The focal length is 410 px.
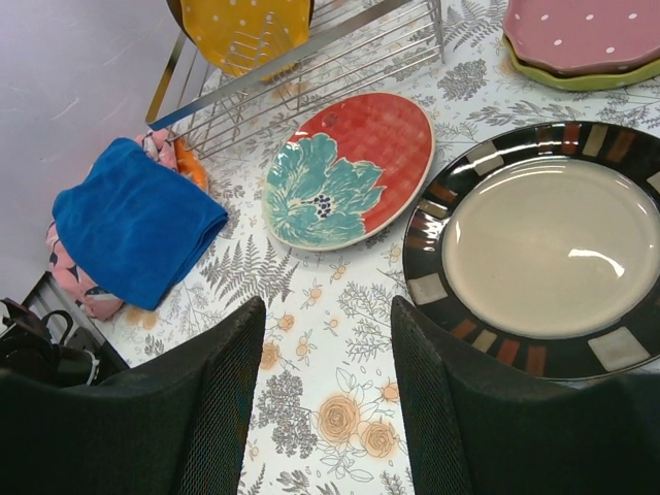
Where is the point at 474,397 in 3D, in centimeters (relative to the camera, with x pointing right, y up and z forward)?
(2.2, -2.2, 6.1)

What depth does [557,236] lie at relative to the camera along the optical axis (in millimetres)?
323

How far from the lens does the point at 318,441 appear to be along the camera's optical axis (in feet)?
1.154

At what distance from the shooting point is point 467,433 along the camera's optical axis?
0.212 feet

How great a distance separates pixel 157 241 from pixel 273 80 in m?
0.329

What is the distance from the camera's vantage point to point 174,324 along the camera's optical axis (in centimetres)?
51.4

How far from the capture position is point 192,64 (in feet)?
2.215

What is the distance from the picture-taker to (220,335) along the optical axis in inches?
4.05

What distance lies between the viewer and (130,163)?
574mm

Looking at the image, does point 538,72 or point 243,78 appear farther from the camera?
point 243,78

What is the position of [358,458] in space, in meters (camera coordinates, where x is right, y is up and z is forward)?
(0.023, -0.168, 0.329)

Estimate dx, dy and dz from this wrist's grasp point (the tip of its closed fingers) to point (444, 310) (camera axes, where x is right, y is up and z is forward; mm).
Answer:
(94, -29, 179)

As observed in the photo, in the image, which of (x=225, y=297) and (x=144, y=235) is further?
(x=144, y=235)

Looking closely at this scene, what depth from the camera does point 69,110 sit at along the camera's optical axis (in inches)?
27.20

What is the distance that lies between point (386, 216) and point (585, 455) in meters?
0.364

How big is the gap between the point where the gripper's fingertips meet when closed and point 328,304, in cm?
26.6

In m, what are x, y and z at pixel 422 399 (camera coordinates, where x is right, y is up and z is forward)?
(0.022, -0.035, 0.096)

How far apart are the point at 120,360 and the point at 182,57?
47.8 centimetres

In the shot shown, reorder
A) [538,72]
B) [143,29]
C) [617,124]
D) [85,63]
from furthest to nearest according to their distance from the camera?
[143,29] > [85,63] > [538,72] > [617,124]

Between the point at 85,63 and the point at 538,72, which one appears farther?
the point at 85,63

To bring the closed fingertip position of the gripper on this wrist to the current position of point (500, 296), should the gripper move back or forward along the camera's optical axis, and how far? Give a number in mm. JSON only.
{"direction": "forward", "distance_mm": 173}

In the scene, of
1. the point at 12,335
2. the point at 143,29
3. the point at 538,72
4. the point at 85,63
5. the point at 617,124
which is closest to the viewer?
the point at 617,124

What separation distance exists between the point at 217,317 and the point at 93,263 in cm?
19.9

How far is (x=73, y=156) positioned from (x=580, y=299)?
2.609 feet

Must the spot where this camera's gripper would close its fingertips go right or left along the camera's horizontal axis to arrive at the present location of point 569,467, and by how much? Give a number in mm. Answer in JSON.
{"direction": "right", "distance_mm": 27}

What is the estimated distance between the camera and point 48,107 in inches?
26.38

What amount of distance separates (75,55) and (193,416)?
0.806 m
